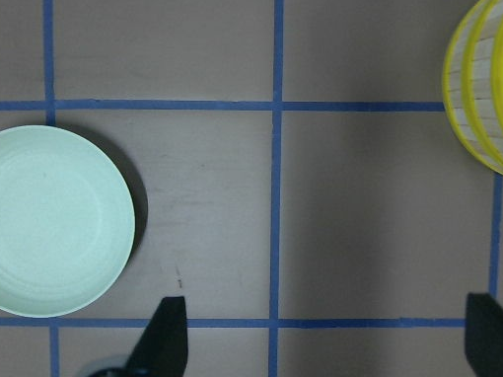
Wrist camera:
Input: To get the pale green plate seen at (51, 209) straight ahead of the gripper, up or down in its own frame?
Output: down
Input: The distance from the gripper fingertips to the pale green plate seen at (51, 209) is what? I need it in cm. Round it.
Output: 42 cm
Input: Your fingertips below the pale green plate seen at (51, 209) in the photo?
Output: yes
